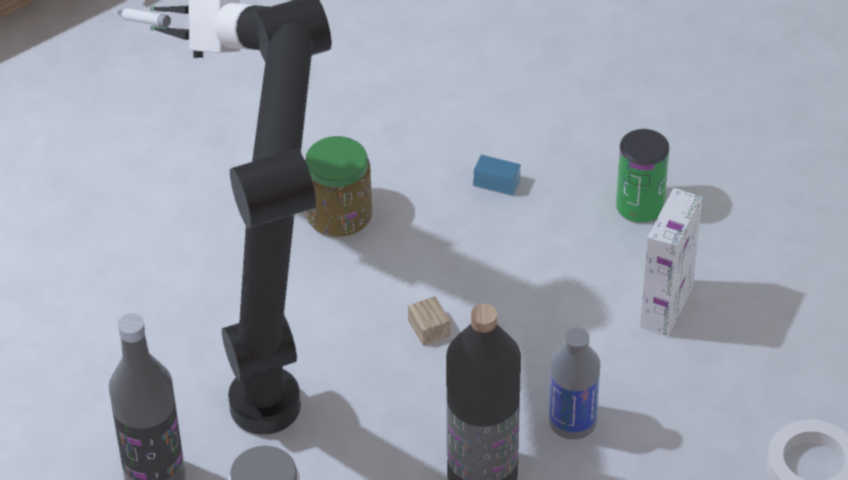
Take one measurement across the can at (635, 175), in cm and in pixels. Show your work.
Physical size: about 6.3 cm
Endpoints: (618, 174), (666, 177)
Size in the image = sqrt((666 - 618)^2 + (177 - 174)^2) = 48 px
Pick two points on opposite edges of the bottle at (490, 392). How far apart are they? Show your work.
Physical size: about 8.6 cm
Endpoints: (446, 392), (519, 392)
Size in the image = 519 - 446 = 73 px
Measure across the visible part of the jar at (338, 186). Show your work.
Physical size: about 13.5 cm
Endpoints: (337, 136), (339, 236)
Size in the image = sqrt((339 - 337)^2 + (236 - 136)^2) = 100 px
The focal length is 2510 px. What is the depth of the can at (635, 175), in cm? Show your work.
Distance = focal length * physical size / size in the image = 2510 * 6.3 / 48 = 329.4 cm
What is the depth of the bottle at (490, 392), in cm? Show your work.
Distance = focal length * physical size / size in the image = 2510 * 8.6 / 73 = 295.7 cm
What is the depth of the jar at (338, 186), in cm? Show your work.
Distance = focal length * physical size / size in the image = 2510 * 13.5 / 100 = 338.9 cm
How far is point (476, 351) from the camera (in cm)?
289.4
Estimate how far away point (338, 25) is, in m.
3.642
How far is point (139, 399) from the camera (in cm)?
294.3
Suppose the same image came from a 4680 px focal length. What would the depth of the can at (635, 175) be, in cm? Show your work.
Distance = focal length * physical size / size in the image = 4680 * 6.3 / 48 = 614.2 cm
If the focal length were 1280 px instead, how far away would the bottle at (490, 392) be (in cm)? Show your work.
Distance = focal length * physical size / size in the image = 1280 * 8.6 / 73 = 150.8 cm
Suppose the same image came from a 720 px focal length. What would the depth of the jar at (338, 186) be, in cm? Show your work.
Distance = focal length * physical size / size in the image = 720 * 13.5 / 100 = 97.2 cm
